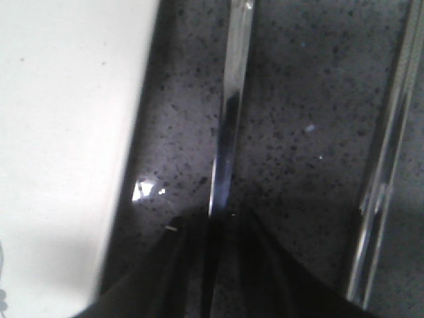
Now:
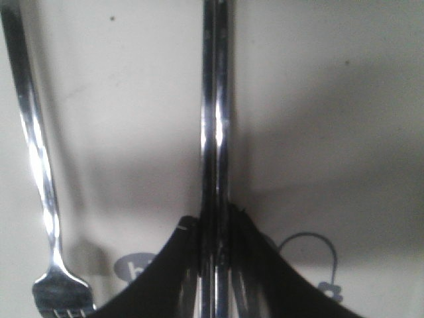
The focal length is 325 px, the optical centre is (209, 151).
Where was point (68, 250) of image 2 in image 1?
out of view
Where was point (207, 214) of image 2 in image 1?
moved
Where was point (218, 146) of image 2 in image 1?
moved
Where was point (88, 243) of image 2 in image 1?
out of view
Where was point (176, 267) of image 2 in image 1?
on the gripper
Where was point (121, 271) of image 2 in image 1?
out of view
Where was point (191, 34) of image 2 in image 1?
out of view
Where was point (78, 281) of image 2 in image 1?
out of view
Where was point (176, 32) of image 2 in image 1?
out of view
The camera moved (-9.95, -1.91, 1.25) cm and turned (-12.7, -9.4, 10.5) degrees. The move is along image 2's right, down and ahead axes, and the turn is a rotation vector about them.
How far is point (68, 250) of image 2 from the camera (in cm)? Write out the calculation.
Match in image 1: out of view, so can't triangulate
Depth: about 13.5 cm
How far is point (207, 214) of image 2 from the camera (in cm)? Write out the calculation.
Match in image 1: it moved, so can't triangulate
Depth: about 11.9 cm
